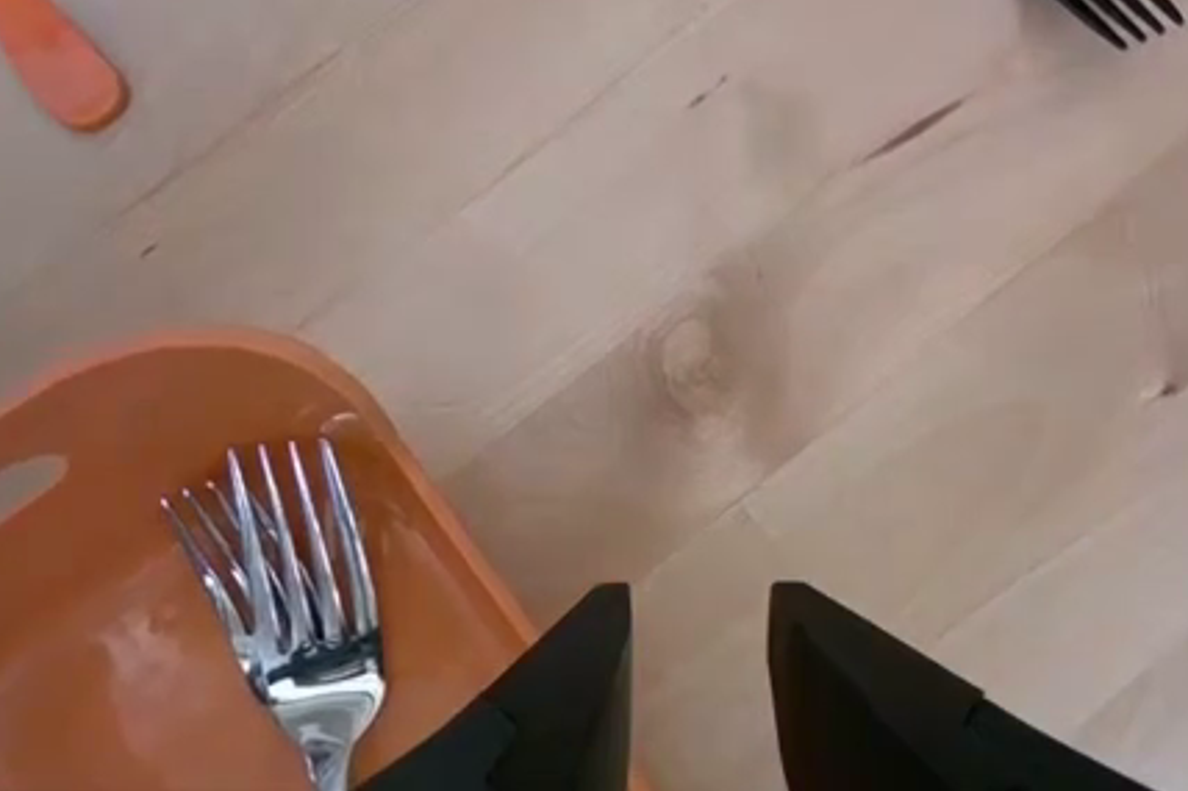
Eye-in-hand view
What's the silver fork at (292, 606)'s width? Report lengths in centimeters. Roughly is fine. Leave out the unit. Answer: 3
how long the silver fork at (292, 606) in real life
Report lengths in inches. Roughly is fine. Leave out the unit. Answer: 3
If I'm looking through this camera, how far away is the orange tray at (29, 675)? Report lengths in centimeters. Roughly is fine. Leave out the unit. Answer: 20
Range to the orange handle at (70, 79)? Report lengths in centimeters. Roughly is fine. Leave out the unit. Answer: 21
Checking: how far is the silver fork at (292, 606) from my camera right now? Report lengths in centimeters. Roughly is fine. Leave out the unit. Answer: 20
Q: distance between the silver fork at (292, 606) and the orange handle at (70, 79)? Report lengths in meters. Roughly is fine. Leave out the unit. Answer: 0.13
